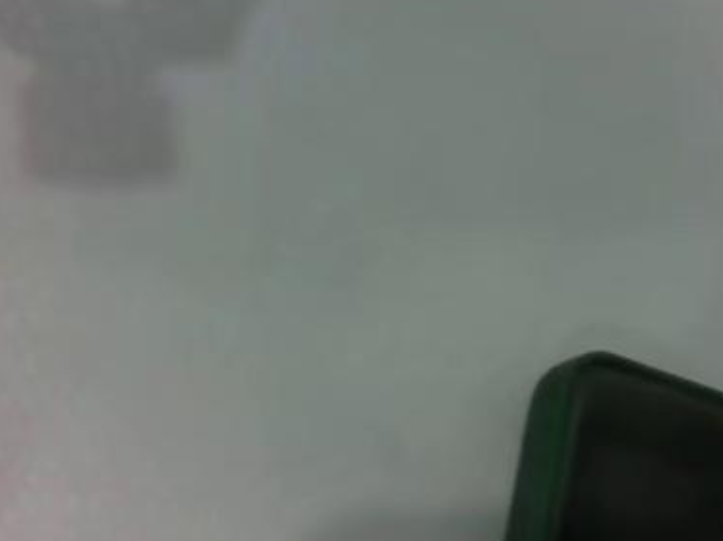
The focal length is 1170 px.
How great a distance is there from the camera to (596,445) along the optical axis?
233 mm

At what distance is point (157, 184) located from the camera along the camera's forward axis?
0.723 feet

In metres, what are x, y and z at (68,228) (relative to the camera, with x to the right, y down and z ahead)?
(-0.052, -0.007, 0.213)

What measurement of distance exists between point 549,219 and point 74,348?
0.103 metres

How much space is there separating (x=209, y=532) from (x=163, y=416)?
0.073 feet

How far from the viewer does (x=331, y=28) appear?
0.241 meters

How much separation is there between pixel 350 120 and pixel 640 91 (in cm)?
7.3

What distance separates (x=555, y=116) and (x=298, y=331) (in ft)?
0.256

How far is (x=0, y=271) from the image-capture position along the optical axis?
0.679ft

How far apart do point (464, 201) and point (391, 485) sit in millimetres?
61

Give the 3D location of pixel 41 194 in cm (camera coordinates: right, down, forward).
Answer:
(-5.6, -1.3, 21.2)

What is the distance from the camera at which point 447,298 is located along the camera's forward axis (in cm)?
23.8

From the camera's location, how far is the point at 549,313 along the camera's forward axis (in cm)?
24.6

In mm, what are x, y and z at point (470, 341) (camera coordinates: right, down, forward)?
(22, 14, 238)

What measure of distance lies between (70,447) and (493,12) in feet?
0.419

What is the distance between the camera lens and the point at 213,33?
0.757 feet

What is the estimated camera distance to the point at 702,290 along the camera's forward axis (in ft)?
0.859

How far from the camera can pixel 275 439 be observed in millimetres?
218
